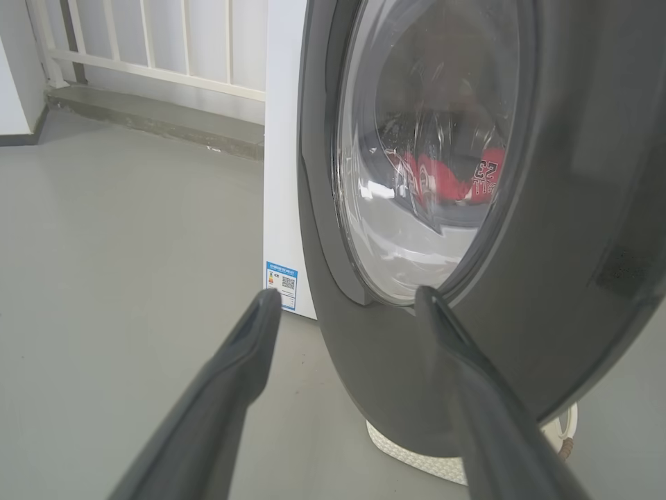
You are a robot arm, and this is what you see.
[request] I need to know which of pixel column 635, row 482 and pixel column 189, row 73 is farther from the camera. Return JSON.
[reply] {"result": "pixel column 189, row 73"}
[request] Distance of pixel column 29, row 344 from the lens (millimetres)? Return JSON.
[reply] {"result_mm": 620}
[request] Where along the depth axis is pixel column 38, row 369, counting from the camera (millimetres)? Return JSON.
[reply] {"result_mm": 581}
